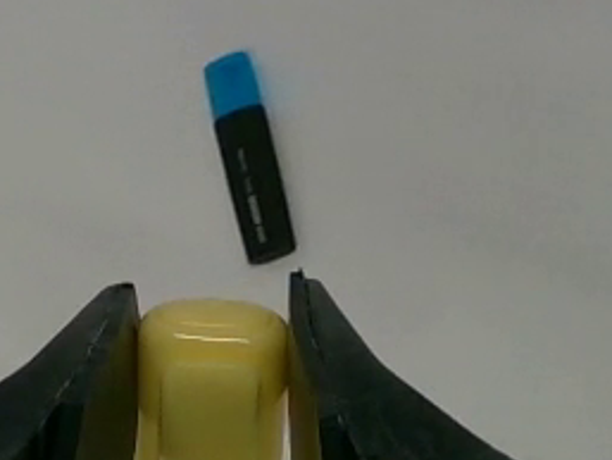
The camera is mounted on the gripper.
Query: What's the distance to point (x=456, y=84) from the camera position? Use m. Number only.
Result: 0.416
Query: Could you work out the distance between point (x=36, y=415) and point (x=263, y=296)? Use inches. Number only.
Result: 13.1
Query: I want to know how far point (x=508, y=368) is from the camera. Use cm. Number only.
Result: 37.2
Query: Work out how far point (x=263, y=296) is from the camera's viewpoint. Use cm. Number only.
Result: 42.3
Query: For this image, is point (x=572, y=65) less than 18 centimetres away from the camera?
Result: No.
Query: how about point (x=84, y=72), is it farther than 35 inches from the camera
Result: No.
